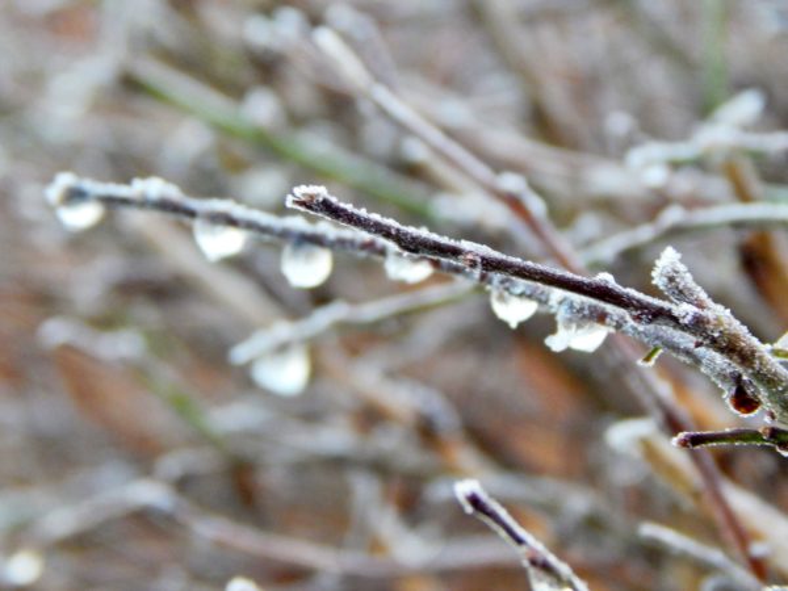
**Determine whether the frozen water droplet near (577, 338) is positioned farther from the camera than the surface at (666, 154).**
No

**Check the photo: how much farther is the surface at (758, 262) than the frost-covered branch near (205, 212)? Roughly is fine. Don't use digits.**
Four centimetres

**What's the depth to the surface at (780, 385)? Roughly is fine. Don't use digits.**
Nine centimetres

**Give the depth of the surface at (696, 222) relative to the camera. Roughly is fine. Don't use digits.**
Thirteen centimetres

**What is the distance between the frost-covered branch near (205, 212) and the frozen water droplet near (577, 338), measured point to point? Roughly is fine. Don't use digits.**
Three centimetres

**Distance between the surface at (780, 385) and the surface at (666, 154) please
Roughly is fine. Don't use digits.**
Six centimetres

